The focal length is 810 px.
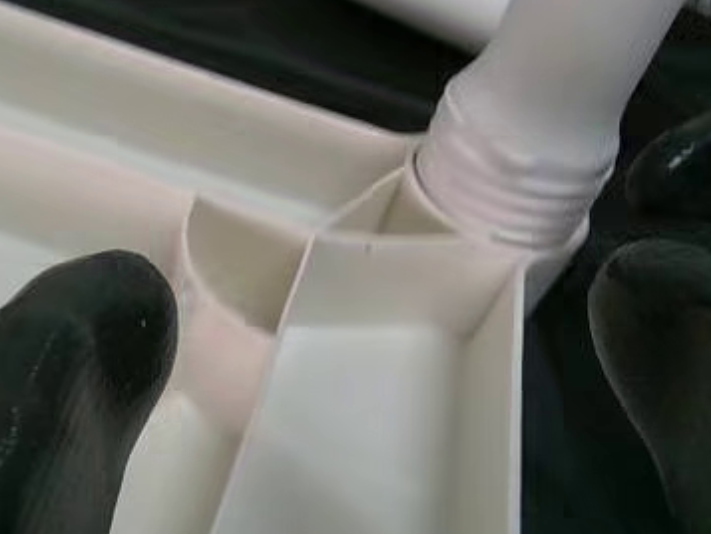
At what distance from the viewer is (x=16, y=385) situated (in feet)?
0.213

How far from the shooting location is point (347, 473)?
0.611 ft

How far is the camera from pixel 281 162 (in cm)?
23.2

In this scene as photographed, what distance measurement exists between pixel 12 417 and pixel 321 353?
14.7 cm

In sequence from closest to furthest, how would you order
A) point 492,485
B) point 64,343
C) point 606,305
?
1. point 64,343
2. point 606,305
3. point 492,485

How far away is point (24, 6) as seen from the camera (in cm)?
27.4

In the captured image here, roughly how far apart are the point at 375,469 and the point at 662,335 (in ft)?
0.368

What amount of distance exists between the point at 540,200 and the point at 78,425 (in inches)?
6.08

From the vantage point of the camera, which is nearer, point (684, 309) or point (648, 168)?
point (684, 309)

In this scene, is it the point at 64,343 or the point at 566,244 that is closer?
the point at 64,343

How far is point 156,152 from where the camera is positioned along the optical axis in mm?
231

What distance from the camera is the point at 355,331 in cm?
21.6

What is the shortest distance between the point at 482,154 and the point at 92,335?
0.141 m

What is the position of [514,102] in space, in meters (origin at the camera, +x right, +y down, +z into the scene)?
(0.038, -0.040, 0.196)

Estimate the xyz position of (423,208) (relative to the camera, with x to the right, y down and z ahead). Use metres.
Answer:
(0.017, -0.015, 0.212)

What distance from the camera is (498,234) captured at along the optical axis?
0.684 ft

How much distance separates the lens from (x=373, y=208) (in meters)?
0.219

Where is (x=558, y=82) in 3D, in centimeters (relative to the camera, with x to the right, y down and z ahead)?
(4.8, -4.3, 19.0)

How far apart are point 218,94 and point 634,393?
0.160m

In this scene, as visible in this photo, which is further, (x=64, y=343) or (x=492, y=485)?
(x=492, y=485)

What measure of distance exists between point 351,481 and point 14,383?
0.422 feet

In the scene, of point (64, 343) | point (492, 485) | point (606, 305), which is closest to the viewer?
point (64, 343)

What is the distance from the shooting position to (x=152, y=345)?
0.296 feet
